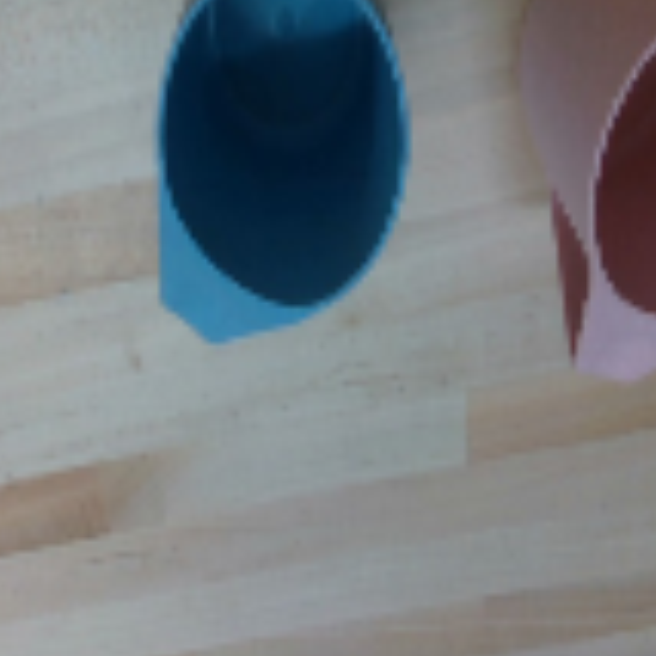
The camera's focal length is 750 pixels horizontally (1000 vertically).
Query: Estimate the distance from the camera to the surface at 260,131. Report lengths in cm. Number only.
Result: 32.3
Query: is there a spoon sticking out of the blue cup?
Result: no, there's no spoon in it
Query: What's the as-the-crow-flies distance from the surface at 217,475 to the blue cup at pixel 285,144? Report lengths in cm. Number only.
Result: 13.9
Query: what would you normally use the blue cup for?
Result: holding drinks
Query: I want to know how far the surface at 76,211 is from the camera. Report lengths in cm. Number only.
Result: 33.3
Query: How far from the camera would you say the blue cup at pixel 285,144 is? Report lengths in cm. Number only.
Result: 32.2
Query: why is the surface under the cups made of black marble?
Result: it isn't, it looks like light wood
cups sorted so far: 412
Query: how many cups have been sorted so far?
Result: 412 cups
